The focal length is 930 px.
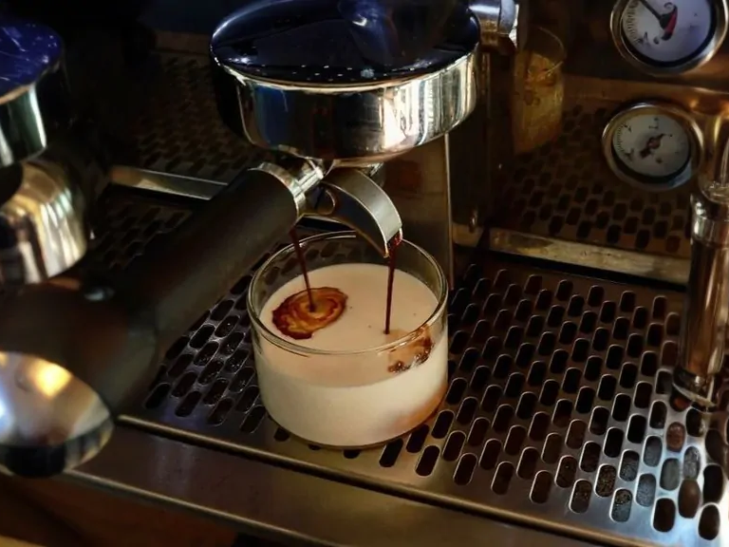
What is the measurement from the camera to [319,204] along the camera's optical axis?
0.36 metres

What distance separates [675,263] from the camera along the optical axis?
55 cm

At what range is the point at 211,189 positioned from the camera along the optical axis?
616mm

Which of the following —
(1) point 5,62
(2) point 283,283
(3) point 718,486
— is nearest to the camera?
(1) point 5,62

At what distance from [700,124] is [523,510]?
0.19 m

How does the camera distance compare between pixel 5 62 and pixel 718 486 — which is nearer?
pixel 5 62

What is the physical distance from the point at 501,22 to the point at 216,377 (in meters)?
0.25

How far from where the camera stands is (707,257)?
438 mm

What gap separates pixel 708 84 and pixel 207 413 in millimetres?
289

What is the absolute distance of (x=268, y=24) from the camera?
0.38 metres

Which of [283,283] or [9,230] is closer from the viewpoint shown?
[9,230]

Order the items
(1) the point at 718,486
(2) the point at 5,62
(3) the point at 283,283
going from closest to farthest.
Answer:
1. (2) the point at 5,62
2. (1) the point at 718,486
3. (3) the point at 283,283

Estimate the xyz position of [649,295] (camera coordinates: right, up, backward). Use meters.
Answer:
(0.17, -0.01, -0.55)

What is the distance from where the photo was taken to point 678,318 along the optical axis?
0.53 metres

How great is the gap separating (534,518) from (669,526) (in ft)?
0.19

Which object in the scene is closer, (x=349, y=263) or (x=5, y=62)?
(x=5, y=62)

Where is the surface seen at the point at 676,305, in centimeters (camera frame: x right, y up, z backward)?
(18, -2, -54)

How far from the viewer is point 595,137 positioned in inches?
19.1

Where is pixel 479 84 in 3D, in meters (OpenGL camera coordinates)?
(0.06, 0.09, -0.45)

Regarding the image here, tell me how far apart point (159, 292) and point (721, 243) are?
262 mm

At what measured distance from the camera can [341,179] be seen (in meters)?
0.36

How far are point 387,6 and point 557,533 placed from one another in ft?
0.78

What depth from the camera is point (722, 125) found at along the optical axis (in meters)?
0.38
